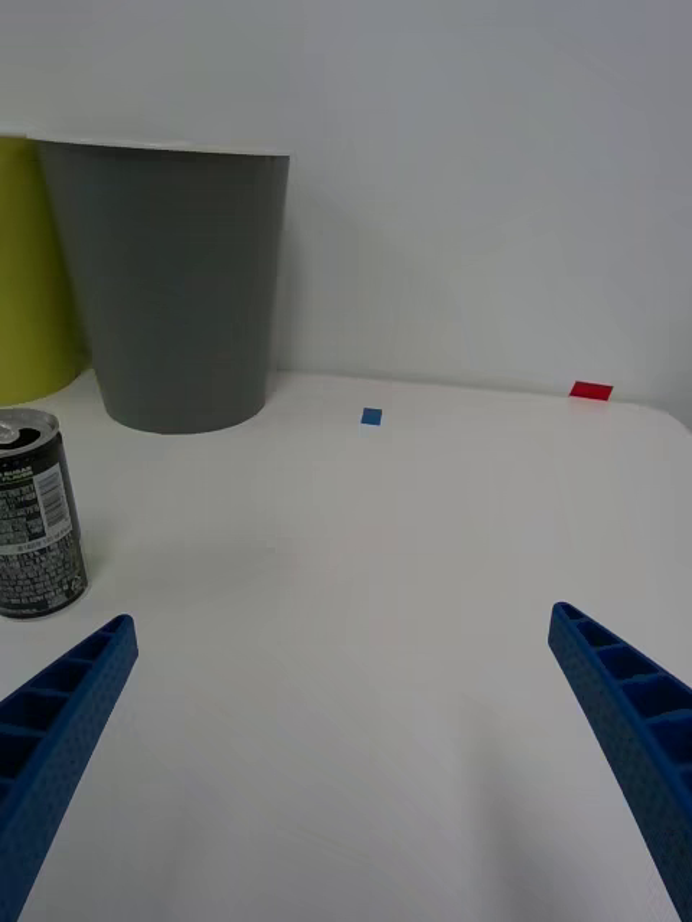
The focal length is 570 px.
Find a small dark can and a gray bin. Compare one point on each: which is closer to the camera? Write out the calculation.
Small dark can: at (42, 558), depth ≈ 28.9 cm
Gray bin: at (173, 283), depth ≈ 43.6 cm
Depths: 28.9 < 43.6
Closer to the camera: small dark can
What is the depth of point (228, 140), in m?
0.547
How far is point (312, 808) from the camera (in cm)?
22.9
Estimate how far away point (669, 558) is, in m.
0.394
